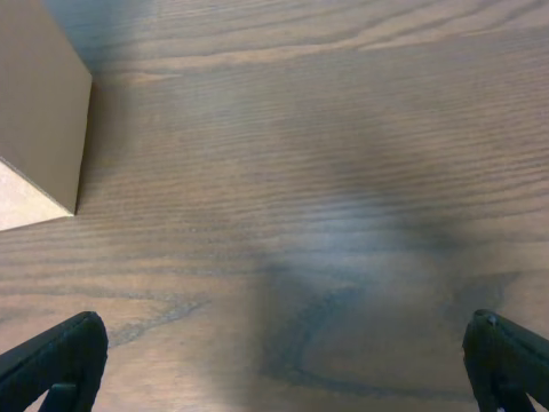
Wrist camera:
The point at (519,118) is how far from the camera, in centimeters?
22.7 cm
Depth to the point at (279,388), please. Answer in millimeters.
171 mm
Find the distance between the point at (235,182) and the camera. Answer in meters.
0.232 m
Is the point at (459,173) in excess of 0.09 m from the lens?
Yes
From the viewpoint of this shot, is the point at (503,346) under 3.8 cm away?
No
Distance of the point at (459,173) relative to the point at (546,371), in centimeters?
16.6 cm
